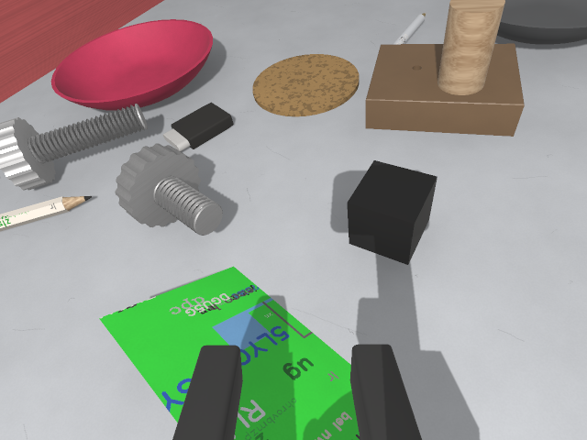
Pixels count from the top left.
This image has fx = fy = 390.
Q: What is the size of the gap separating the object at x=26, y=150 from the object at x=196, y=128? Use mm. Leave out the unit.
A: 11
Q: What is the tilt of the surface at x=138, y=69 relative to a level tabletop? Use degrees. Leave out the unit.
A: 1
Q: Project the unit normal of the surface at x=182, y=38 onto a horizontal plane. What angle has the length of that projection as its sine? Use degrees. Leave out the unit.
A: 44
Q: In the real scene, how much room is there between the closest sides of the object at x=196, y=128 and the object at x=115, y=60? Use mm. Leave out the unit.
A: 26
